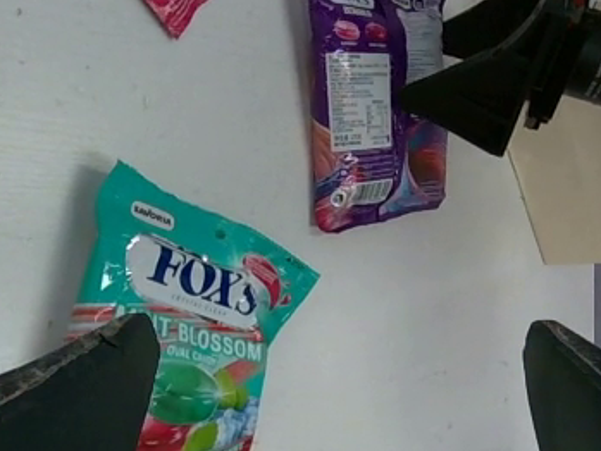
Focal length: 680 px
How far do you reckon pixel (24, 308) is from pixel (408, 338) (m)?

Around 0.294 m.

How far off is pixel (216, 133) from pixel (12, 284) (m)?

Around 0.135 m.

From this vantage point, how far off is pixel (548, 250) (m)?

Around 0.645 m.

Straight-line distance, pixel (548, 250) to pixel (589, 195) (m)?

Around 0.081 m.

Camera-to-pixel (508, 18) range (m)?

Around 0.477 m.

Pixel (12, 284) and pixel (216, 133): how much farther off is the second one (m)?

Around 0.079 m.

